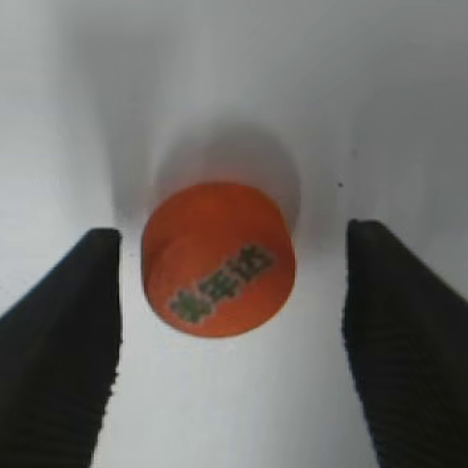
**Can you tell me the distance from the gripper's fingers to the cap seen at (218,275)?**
That's about 9 mm.

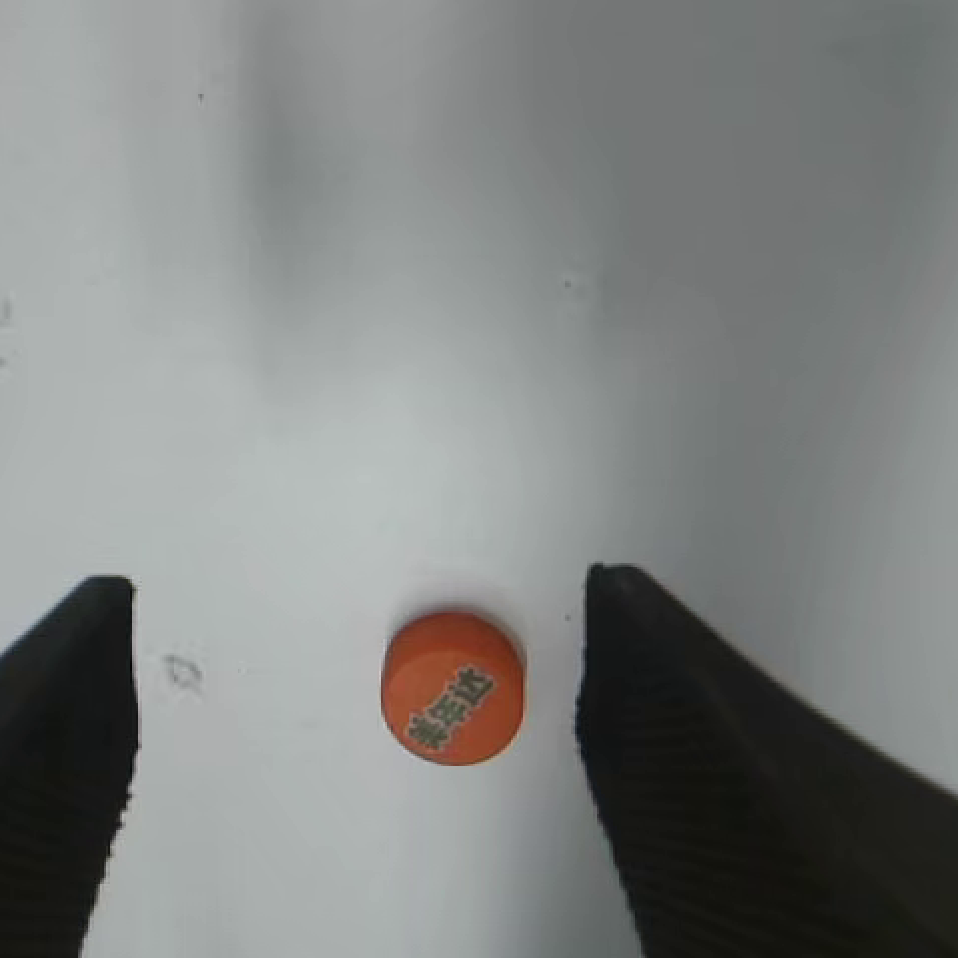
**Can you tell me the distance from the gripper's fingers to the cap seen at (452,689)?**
That's about 82 mm.

